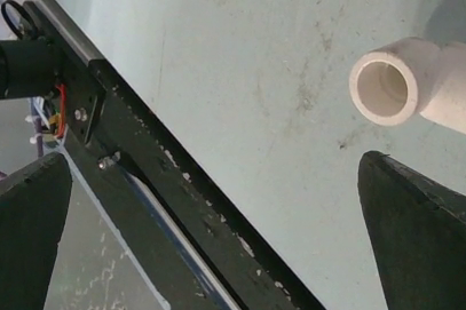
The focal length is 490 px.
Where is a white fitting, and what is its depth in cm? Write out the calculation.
Location: (431, 80)
Endpoints: (427, 118), (438, 45)
Size in pixels = sqrt((438 - 427)^2 + (118 - 45)^2) = 74 px
Actual size ≈ 3.1 cm
Distance from the camera = focal length * actual size / size in pixels = 490 * 3.1 / 74 = 20.5 cm
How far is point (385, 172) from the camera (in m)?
0.13
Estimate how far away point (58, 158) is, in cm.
14.1
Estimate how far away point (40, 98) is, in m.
0.58
